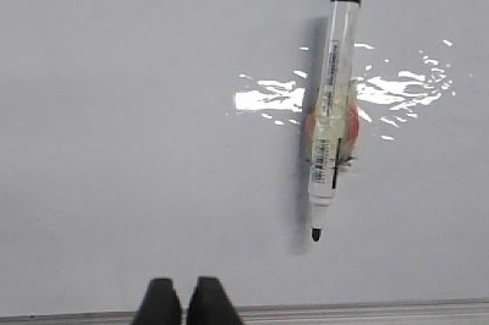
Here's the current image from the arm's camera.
Q: If the whiteboard @ <51, 77> were slid straight up to the top edge of the photo, would it still be in the left half?
A: yes
Q: Of the two sideways gaps around the whiteboard @ <51, 77>, is the gap to the left border the smaller one?
A: yes
